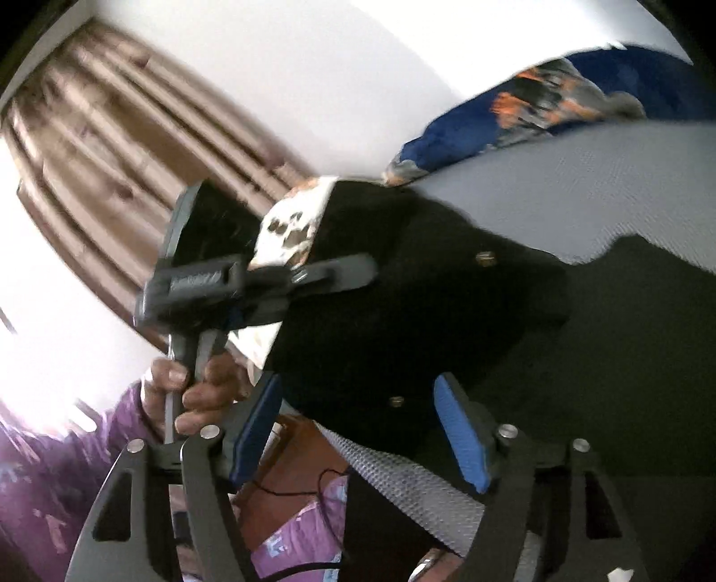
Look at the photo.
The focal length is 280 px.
For this image, determine the depth of point x=189, y=239. (in inches)
about 6.7 in
How far away does point x=249, y=243 sit from the point where this was shot? (in inches)
about 8.9 in
Is the distance from the camera to point x=183, y=145 smaller than the distance from the camera to point x=181, y=336? Return a boolean.
false
What's the camera's distance to point x=309, y=478? (in inches)
about 42.4 in
